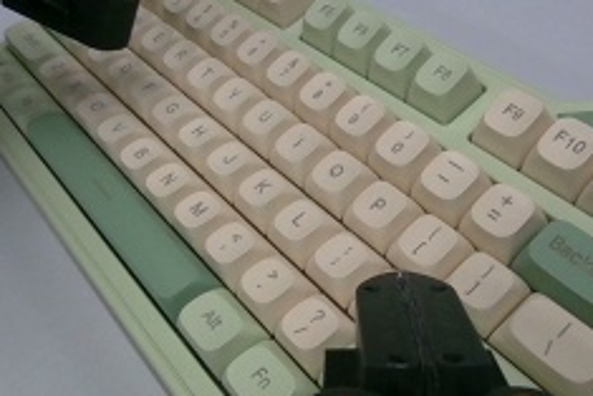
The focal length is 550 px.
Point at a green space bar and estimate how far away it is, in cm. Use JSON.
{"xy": [172, 276], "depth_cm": 16.0}
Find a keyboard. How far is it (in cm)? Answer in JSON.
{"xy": [268, 157], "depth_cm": 18.2}
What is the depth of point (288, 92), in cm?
18.8
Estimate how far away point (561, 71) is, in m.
0.216
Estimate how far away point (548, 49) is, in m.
0.224
